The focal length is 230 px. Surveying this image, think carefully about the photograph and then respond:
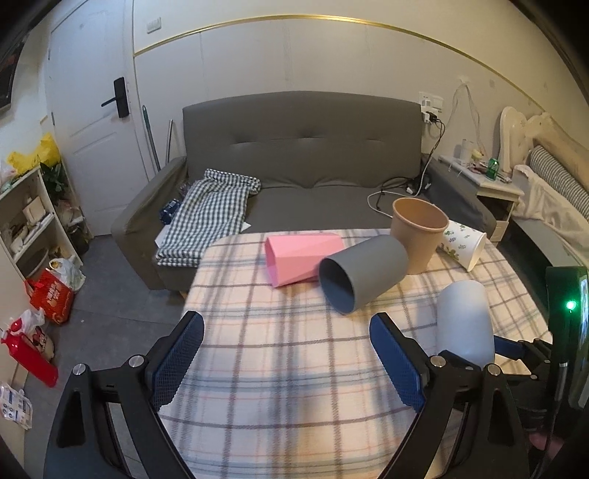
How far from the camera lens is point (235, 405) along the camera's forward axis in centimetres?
18.0

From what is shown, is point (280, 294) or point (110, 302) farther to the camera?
point (110, 302)

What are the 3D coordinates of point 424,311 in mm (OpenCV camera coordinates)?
(183, 79, 252)

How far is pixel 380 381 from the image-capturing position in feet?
0.62

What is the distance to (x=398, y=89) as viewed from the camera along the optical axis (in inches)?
32.65

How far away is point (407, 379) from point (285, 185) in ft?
3.37

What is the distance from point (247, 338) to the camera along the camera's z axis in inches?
9.52

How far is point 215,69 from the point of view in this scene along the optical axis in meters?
0.79

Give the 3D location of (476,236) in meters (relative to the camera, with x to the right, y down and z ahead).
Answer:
(0.302, -0.024, 0.264)

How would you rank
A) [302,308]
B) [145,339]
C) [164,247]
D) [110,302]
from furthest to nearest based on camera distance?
[110,302] > [145,339] > [164,247] > [302,308]

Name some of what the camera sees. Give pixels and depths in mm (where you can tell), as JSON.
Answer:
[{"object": "grey sofa", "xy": [302, 154], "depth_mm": 957}, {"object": "checked cloth", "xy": [210, 213], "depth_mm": 791}, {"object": "grey cup", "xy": [363, 278], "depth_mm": 226}, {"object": "brown paper cup", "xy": [418, 235], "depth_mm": 258}, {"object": "white leaf-print cup", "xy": [464, 245], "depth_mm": 280}, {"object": "bedside cabinet", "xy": [492, 192]}]

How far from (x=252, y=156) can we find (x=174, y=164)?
1.314 ft

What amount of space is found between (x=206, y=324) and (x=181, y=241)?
532 millimetres

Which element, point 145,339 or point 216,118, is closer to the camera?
point 145,339

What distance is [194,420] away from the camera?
16.4cm

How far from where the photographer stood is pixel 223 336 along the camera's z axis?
24.4 cm

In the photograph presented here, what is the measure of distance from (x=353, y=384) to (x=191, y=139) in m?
1.12

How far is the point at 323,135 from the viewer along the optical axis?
2.995ft
